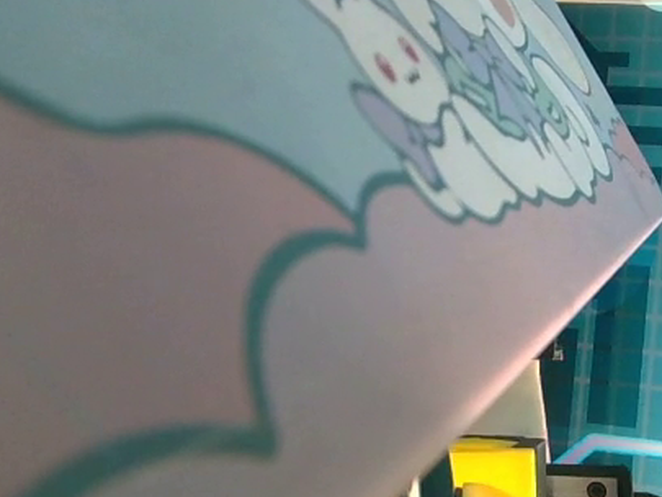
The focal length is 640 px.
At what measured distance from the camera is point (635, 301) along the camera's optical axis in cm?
65.4

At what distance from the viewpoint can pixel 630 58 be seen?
0.68 metres

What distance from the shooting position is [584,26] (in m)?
0.70

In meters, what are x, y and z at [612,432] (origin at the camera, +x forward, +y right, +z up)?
(0.646, 0.303, -0.198)

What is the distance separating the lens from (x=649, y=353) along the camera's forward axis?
0.64 m

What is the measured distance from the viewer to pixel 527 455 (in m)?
0.14

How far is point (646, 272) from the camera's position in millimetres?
654

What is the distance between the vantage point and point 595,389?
656 mm

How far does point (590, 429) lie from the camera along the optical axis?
65.3 centimetres

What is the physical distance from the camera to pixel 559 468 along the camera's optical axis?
0.627 feet
